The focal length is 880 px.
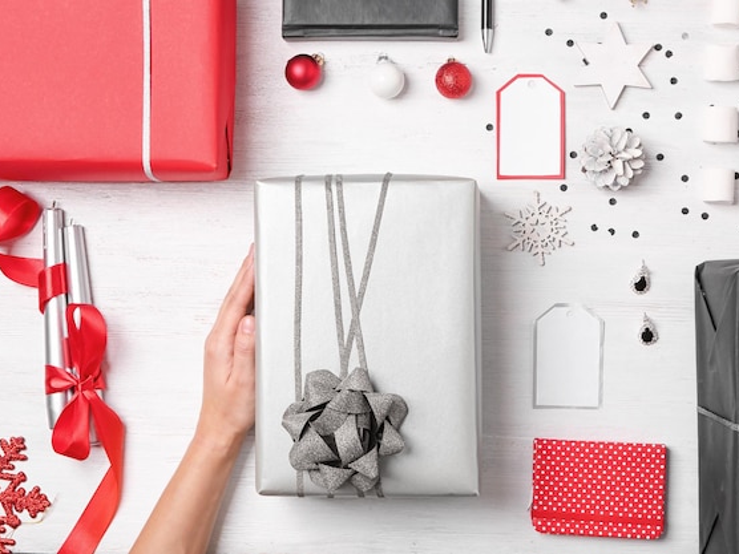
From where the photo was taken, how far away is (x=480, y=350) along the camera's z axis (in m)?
1.01

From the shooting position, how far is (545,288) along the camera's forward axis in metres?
1.11

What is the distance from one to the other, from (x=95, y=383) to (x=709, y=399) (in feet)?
2.48

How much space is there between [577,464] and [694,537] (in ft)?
0.57

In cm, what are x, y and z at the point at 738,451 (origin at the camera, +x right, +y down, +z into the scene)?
(38, 18, 91)

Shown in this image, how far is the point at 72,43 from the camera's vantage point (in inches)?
40.5

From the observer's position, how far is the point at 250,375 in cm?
107

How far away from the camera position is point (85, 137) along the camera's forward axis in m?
1.03

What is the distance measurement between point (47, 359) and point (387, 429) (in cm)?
46

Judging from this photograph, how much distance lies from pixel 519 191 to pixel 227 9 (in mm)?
422

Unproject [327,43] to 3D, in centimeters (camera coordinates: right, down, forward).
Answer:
(-5, -30, 112)

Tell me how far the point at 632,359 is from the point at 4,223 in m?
0.81

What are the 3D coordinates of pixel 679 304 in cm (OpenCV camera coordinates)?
(39, 4, 110)

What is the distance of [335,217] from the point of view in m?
0.98

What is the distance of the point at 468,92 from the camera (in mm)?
1106

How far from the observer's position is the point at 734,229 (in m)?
1.10

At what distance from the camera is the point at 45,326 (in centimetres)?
112

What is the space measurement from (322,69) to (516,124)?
0.26m
